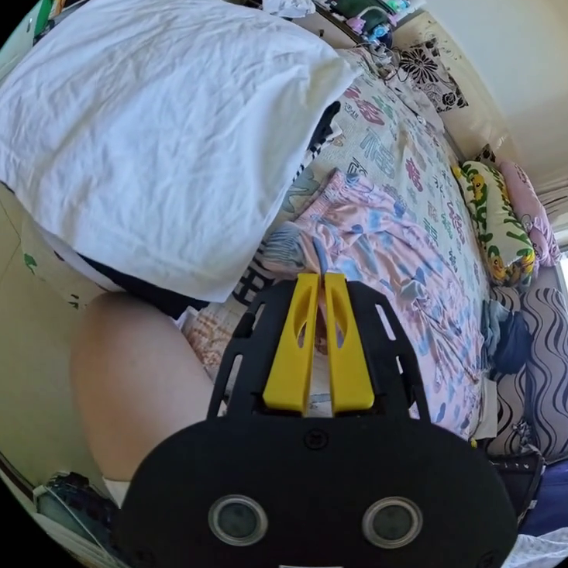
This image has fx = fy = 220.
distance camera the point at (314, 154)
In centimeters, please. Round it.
31
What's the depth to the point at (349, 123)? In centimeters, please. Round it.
44
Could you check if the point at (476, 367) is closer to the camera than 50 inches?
Yes
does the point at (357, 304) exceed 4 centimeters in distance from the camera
Yes
